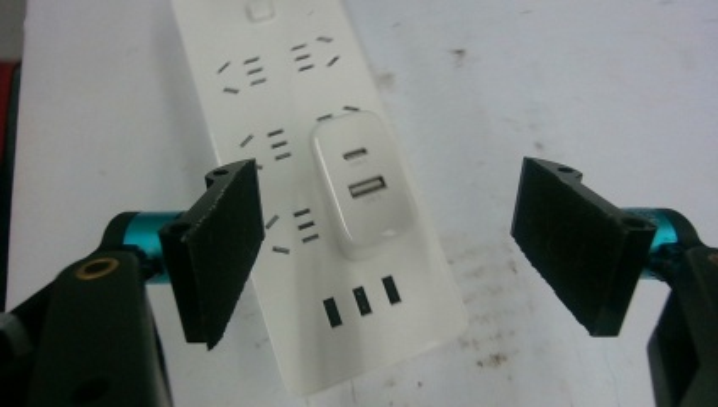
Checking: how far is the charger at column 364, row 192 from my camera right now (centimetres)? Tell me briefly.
Maybe 17.7 centimetres.
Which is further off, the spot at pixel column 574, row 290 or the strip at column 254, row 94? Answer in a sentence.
The more distant is the strip at column 254, row 94.
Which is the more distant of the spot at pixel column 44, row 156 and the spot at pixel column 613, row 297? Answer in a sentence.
The farther one is the spot at pixel column 44, row 156.
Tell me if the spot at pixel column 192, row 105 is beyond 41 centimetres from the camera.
No.
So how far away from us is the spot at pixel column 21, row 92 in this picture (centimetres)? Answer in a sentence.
The depth is 21.1 centimetres.
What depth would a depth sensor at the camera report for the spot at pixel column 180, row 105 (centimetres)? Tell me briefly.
About 21.3 centimetres.
